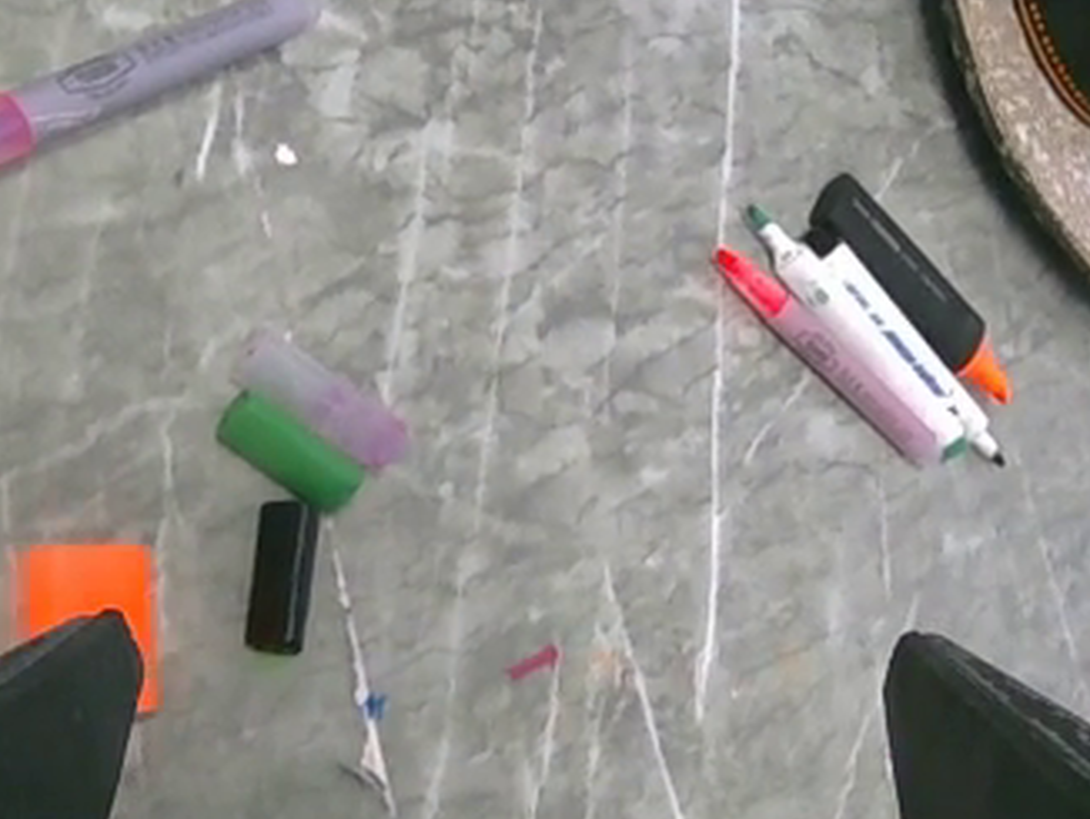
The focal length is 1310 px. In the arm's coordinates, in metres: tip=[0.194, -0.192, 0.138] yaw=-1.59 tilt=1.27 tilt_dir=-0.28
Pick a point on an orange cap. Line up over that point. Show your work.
Orange cap: at (65, 583)
Spot straight below the gripper: (85, 741)
Error right in the image ≈ -0.012 m
Error up in the image ≈ 0.026 m
Image right, in the arm's axes = (cos(yaw), sin(yaw)) = (cos(-1.59), sin(-1.59)) = (-0.019, -1.000)
Image up, in the arm's axes = (-sin(yaw), cos(yaw)) = (1.000, -0.019)
Move = error right × image right + error up × image up = -0.012 × (-0.019, -1.000) + 0.026 × (1.000, -0.019) = (0.026, 0.012) m
Target = tip + move = (0.194, -0.192) + (0.026, 0.012) = (0.220, -0.180) m
Length of the move = √(0.026² + 0.012²) = 0.029 m
Lined up before moving (within 0.02 m)? 0.029 ≥ 0.02, so no
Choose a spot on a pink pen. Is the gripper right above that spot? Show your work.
Pink pen: at (790, 322)
Spot straight below the gripper: (85, 741)
Error right in the image ≈ 0.189 m
Error up in the image ≈ 0.138 m
Image right, in the arm's axes = (cos(yaw), sin(yaw)) = (cos(-1.59), sin(-1.59)) = (-0.019, -1.000)
Image up, in the arm's axes = (-sin(yaw), cos(yaw)) = (1.000, -0.019)
Move = error right × image right + error up × image up = 0.189 × (-0.019, -1.000) + 0.138 × (1.000, -0.019) = (0.134, -0.192) m
Target = tip + move = (0.194, -0.192) + (0.134, -0.192) = (0.328, -0.384) m
Length of the move = √(0.134² + (-0.192)²) = 0.234 m
Lined up (within 0.02 m)? 0.234 ≥ 0.02, so no
